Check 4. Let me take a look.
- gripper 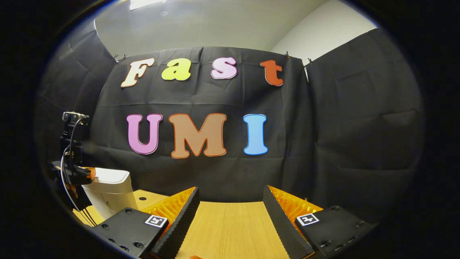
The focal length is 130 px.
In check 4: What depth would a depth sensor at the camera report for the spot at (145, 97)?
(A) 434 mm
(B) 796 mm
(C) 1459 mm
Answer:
B
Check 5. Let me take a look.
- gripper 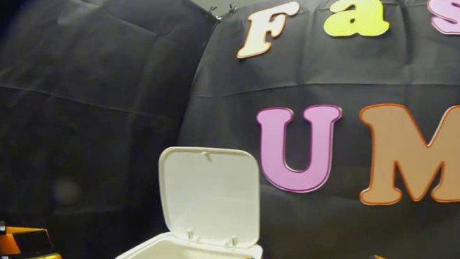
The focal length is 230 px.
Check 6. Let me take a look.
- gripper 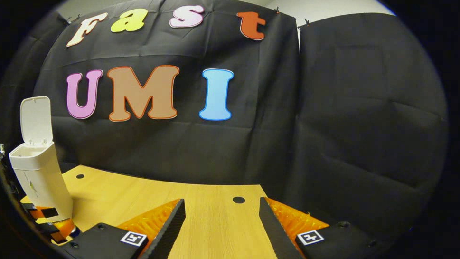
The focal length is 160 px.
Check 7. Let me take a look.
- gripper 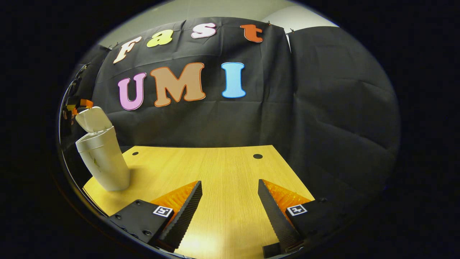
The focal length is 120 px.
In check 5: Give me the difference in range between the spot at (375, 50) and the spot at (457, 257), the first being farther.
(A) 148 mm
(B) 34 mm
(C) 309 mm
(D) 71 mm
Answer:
C
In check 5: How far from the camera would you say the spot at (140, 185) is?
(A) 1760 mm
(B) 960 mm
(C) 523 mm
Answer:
B
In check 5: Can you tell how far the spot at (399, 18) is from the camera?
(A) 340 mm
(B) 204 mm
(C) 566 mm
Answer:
C
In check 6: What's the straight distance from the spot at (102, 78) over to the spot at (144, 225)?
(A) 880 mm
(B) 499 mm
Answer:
A
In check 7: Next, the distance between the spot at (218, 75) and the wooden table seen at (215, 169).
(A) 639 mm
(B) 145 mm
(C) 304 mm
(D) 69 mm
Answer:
A
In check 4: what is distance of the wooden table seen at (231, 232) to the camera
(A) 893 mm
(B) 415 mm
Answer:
B
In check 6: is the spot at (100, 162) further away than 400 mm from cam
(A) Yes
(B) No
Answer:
A
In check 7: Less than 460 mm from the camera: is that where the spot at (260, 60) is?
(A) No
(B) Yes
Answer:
A
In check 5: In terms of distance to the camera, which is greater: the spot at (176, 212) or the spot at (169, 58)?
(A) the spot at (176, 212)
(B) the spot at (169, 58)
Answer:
B
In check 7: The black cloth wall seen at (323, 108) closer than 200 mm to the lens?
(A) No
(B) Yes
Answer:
A
